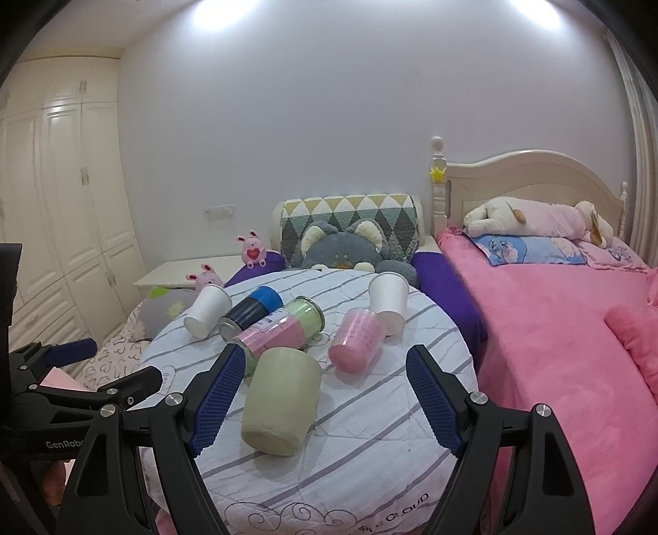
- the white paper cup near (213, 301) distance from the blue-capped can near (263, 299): 103 millimeters
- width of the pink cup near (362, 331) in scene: 55 millimeters
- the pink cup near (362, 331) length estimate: 85 millimeters
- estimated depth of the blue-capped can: 411 millimeters
